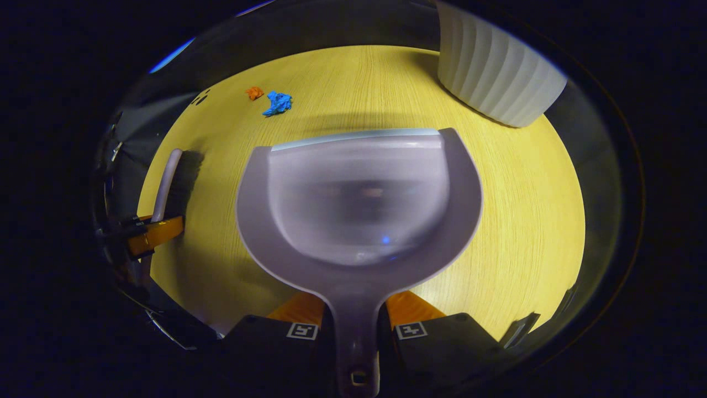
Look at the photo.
### So how far away from us is the dustpan seen at <358, 205> in this picture? Measure in cm.
15.1 centimeters

### Does the camera see point <364, 210> from a shorter distance than point <369, 111>?
yes

### What's the distance between point <389, 223> and the dustpan seen at <358, 205>? Measure in cm.
3.1 centimeters

### how far away is point <306, 276> from the camera in this shot
Measure in cm.
11.6 centimeters

### Report the depth value at point <332, 267>. Measure in cm.
13.5 centimeters

### Does point <409, 116> fall at a range of less than 23 centimeters from the camera?
yes

### Find the depth of point <389, 223>. Measure in cm.
14.4 centimeters

